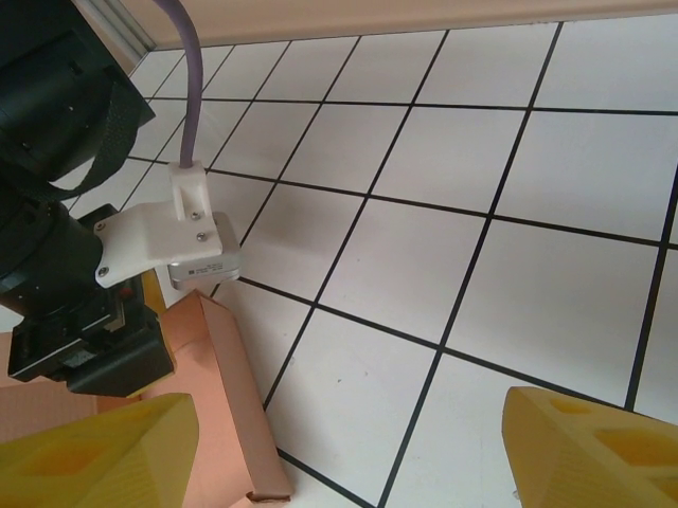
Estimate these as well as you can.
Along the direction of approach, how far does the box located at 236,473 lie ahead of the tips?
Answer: 0.110 m
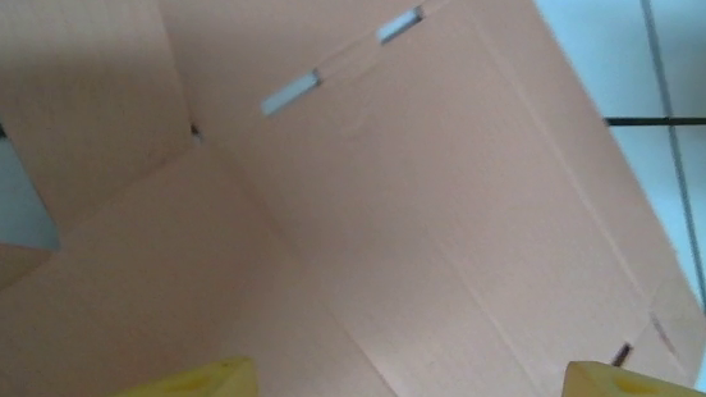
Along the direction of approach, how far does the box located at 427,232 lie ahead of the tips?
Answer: 0.067 m
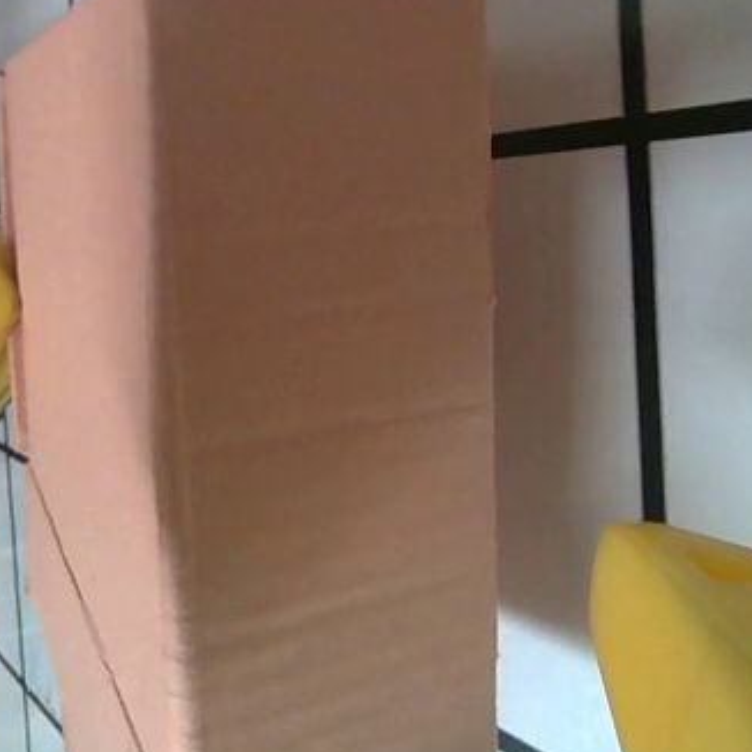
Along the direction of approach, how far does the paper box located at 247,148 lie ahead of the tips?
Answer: 0.014 m
